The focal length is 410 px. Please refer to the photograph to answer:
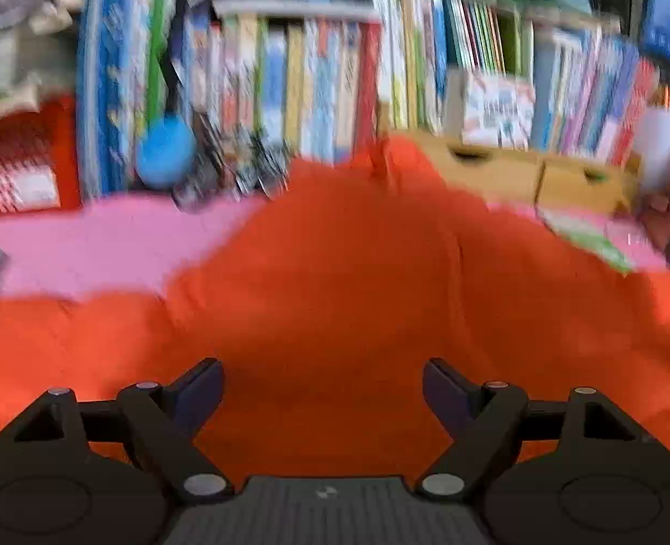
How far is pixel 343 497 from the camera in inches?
2.28

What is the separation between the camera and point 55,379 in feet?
0.522

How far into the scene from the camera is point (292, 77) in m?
0.454

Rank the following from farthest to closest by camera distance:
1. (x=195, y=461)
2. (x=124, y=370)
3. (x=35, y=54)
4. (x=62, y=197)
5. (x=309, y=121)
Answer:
(x=309, y=121), (x=62, y=197), (x=35, y=54), (x=124, y=370), (x=195, y=461)

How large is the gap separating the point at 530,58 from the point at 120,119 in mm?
556

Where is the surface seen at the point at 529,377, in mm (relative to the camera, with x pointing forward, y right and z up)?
(212, 113, -61)

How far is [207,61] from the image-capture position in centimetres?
40.7

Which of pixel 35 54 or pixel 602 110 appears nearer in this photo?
pixel 35 54

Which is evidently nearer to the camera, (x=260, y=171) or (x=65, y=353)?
(x=65, y=353)

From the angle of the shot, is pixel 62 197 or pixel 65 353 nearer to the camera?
pixel 65 353

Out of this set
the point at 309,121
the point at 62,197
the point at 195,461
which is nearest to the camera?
the point at 195,461

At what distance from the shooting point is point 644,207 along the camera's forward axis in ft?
1.726

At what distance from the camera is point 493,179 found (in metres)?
0.516

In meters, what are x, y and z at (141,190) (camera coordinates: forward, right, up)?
(0.432, -0.226, 0.095)

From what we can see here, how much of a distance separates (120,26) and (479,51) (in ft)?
1.542

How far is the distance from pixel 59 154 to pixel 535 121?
0.634 meters

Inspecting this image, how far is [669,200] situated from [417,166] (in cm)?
45.9

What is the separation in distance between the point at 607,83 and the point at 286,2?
51.9 centimetres

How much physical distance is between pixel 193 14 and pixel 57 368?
1.296 feet

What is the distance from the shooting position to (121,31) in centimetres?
33.8

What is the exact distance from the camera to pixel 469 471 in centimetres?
6.3

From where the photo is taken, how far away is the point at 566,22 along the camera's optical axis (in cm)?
45.3

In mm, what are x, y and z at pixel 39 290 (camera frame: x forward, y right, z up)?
(274, -246, -16)
